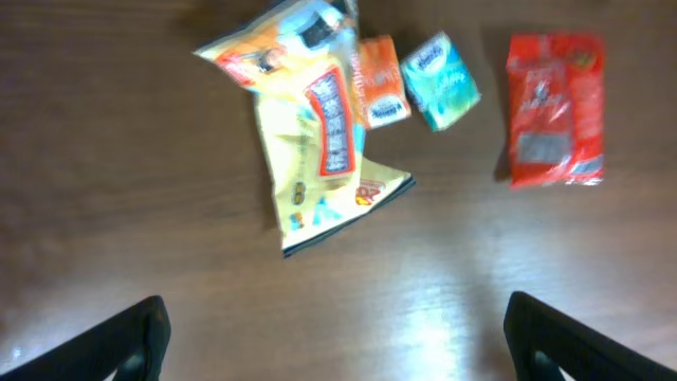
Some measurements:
Compared with the fingertips, the orange snack packet at x=386, y=109 sits off to the side by 4.3 centimeters right.
The orange snack packet at x=386, y=109 sits 32.1 centimeters from the camera.
